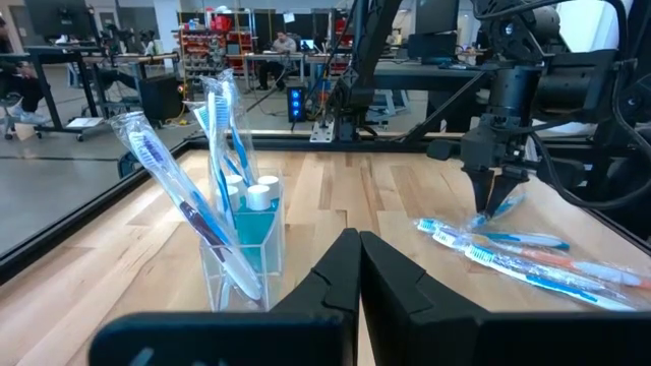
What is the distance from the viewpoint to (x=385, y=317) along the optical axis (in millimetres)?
73

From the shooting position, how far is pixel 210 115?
28.9cm

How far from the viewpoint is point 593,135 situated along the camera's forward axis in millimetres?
784

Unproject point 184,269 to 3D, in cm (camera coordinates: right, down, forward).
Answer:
(-16.9, 9.8, 38.5)

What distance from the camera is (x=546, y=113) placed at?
0.398 m

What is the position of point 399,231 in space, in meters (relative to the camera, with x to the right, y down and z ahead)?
(0.100, 0.063, 0.464)

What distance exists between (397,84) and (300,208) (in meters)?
0.717

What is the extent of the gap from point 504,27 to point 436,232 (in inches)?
10.54

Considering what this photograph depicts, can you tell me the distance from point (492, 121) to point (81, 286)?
52.3cm

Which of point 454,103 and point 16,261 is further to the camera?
point 454,103

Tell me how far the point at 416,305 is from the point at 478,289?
1.143ft

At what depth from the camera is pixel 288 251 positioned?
1.390 ft

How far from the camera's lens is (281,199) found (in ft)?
1.205

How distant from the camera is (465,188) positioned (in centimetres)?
58.7

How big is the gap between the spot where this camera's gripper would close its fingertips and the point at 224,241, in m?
0.218

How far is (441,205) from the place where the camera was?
0.529 meters

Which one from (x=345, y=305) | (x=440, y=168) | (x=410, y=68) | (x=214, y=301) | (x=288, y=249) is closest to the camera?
(x=345, y=305)

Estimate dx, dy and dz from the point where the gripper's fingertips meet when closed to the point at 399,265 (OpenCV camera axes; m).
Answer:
(0.007, 0.000, -0.032)

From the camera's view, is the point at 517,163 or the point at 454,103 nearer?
the point at 517,163

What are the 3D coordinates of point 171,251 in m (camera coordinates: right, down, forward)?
(-0.198, 0.082, 0.415)

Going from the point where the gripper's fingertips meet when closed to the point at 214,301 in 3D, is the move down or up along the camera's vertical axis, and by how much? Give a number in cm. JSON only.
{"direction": "down", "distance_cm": 9.5}

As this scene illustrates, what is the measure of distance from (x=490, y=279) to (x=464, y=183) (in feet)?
0.862

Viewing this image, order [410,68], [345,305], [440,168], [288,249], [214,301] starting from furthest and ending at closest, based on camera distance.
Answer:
[410,68]
[440,168]
[288,249]
[214,301]
[345,305]

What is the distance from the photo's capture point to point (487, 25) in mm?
404

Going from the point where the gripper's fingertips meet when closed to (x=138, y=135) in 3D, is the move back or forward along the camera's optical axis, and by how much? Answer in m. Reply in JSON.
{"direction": "forward", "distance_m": 0.146}

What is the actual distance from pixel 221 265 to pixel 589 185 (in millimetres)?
872
